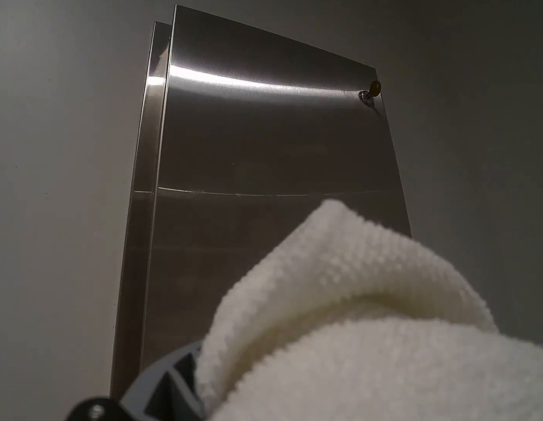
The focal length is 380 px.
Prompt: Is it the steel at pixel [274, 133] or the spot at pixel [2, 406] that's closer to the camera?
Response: The closer one is the spot at pixel [2, 406].

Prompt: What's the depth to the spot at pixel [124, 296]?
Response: I'd estimate 32.2 centimeters.

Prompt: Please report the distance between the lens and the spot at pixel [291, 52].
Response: I'd estimate 50.0 centimeters.

